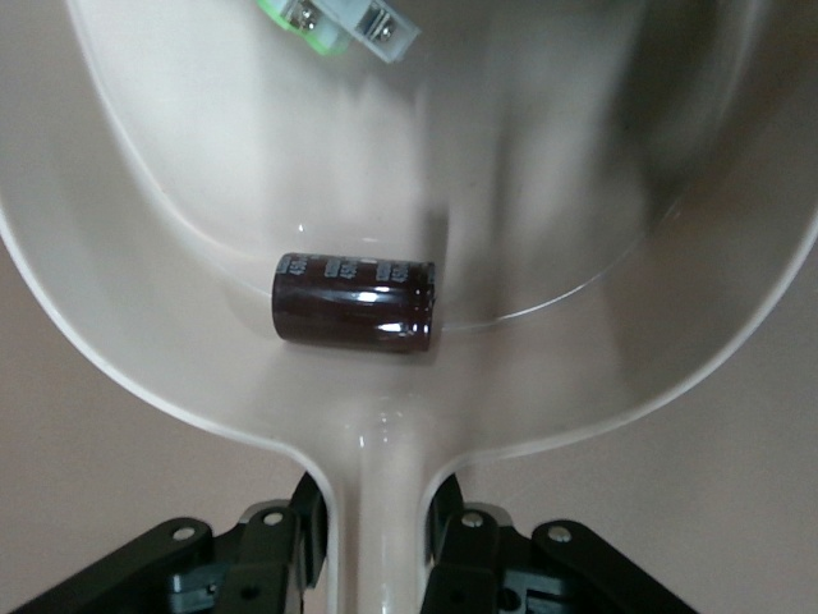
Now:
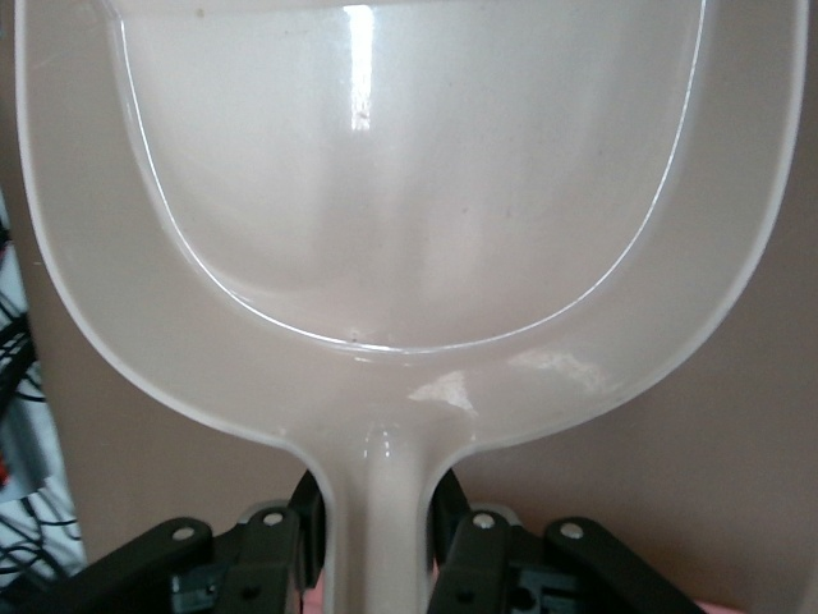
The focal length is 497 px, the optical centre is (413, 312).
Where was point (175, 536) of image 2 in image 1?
on the gripper
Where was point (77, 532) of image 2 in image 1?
out of view
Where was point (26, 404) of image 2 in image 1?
out of view
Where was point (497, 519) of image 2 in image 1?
on the gripper
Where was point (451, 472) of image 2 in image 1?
on the gripper
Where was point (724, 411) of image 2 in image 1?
out of view
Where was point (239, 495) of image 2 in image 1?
out of view
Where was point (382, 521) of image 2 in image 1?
moved
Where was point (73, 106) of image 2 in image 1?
out of view
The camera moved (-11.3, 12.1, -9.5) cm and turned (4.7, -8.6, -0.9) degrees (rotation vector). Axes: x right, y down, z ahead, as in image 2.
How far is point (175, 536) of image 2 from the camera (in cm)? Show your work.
Match in image 1: it moves with the camera, so can't triangulate
Estimated depth ≈ 10.7 cm
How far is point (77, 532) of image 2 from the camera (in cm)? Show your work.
Match in image 1: out of view, so can't triangulate
Estimated depth ≈ 47.2 cm
